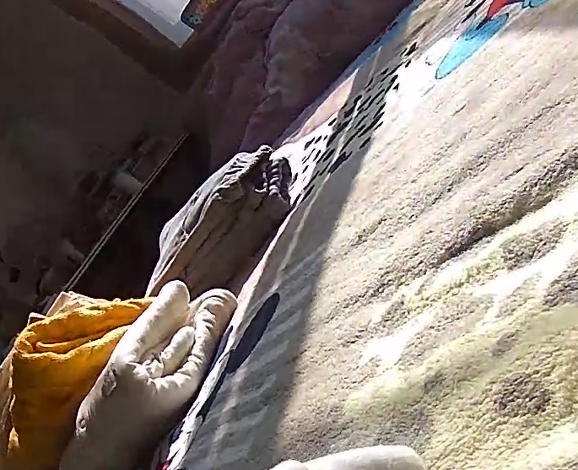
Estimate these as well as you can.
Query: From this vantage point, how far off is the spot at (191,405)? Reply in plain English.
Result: Close to 0.471 m.
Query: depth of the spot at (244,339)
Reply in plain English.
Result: About 0.448 m.
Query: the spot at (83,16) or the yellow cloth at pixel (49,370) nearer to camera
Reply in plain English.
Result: The yellow cloth at pixel (49,370) is the nearer one.
